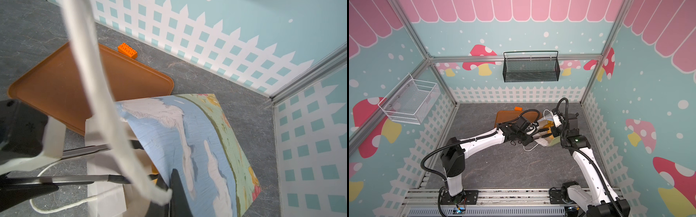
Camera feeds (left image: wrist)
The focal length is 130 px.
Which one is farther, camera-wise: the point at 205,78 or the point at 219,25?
the point at 205,78
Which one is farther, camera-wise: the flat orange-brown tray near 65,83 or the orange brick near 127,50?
the orange brick
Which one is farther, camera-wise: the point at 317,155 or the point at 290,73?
the point at 290,73
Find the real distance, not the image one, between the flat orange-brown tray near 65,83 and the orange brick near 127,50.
8.2 in
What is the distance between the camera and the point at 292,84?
19.0 in
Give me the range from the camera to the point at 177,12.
16.9 in
